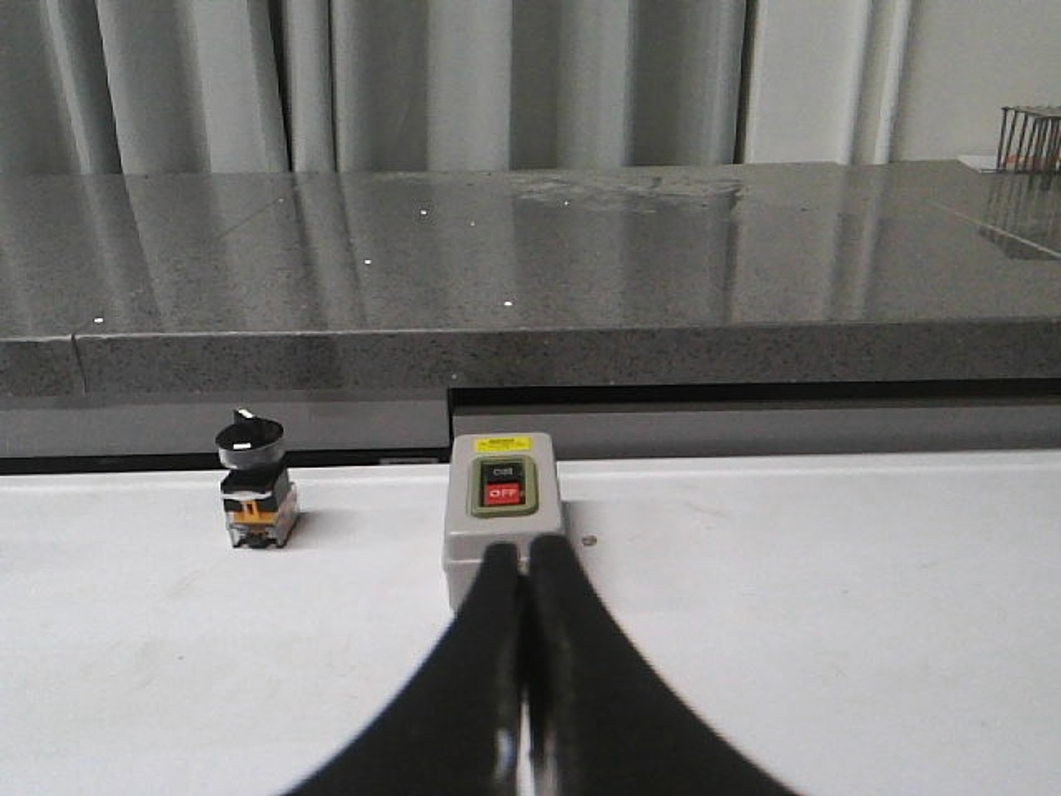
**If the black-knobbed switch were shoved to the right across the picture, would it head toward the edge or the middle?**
The middle.

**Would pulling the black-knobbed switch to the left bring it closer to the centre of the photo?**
No.

